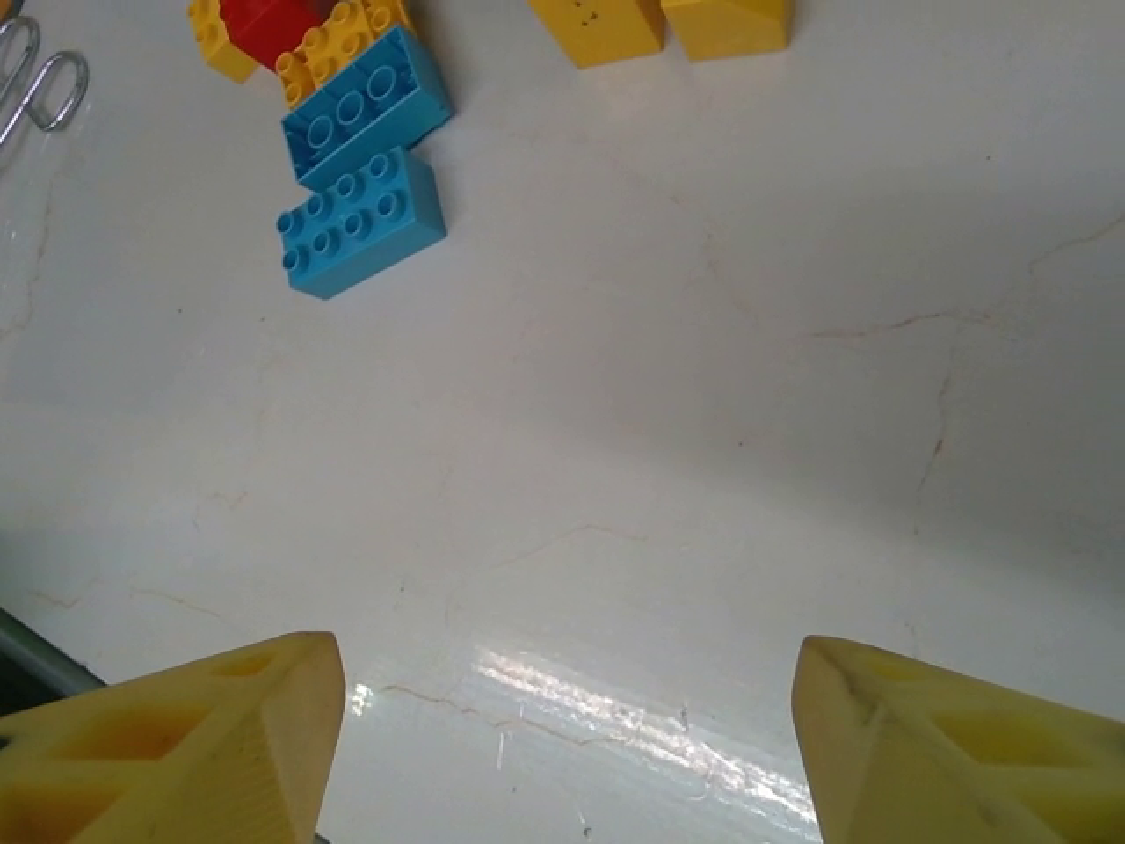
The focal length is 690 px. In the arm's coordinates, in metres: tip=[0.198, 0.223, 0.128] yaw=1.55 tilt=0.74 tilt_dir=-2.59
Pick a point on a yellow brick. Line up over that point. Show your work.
Yellow brick: pixel (595, 30)
Going straight down, the gripper lands at: (745, 589)
Error right in the image ~ -0.038 m
Error up in the image ~ 0.174 m
Image right, in the arm's axes = (cos(yaw), sin(yaw)) = (cos(1.55), sin(1.55)) = (0.021, 1.000)
Image up, in the arm's axes = (-sin(yaw), cos(yaw)) = (-1.000, 0.021)
Move = error right * image right + error up * image up = -0.038 * (0.021, 1.000) + 0.174 * (-1.000, 0.021) = (-0.175, -0.034) m
New position = tip + move = (0.198, 0.223) + (-0.175, -0.034) = (0.023, 0.189) m
Distance to move = sqrt((-0.175)**2 + (-0.034)**2) = 0.178 m
Lined up already (within 0.02 m)? 0.178 >= 0.02, so no
